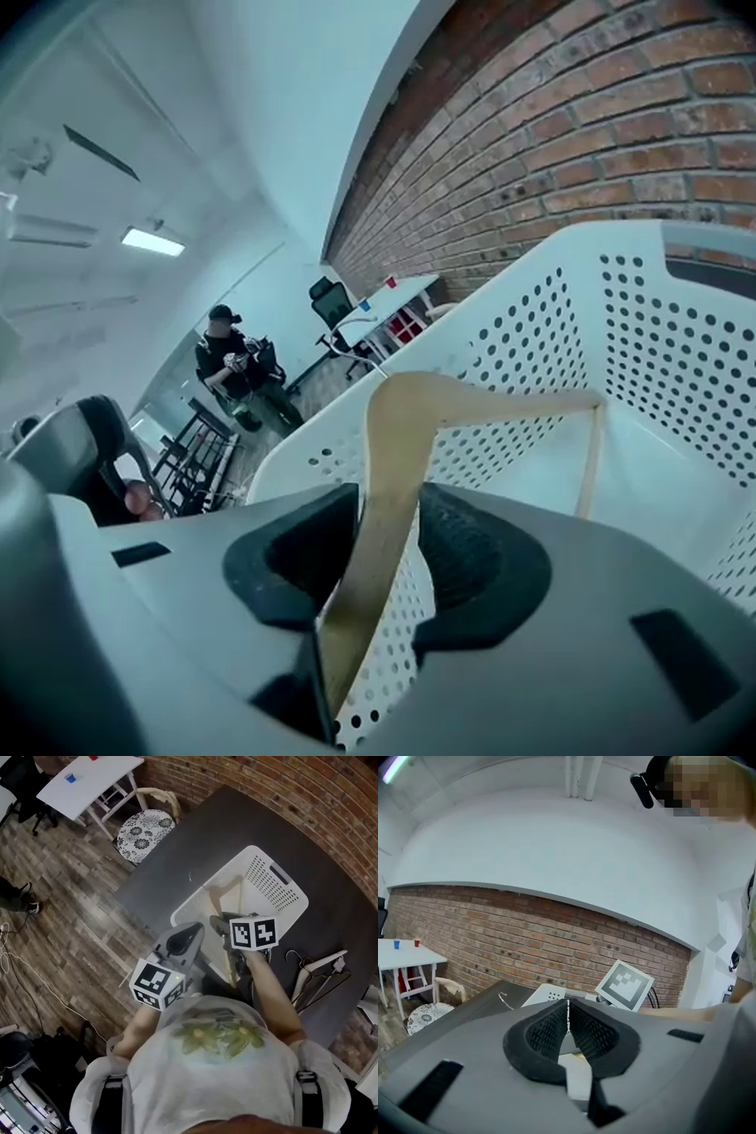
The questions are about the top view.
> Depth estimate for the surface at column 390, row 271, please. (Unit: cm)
Depth: 164.0cm.
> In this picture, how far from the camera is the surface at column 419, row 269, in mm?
1256mm, roughly.
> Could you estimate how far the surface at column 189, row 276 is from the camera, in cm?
Maybe 292.5cm.
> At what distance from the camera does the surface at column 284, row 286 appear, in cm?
Looks like 344.6cm.
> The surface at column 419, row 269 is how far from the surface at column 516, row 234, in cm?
Best guess: 75.4cm.
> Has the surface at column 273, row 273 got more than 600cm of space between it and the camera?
No.
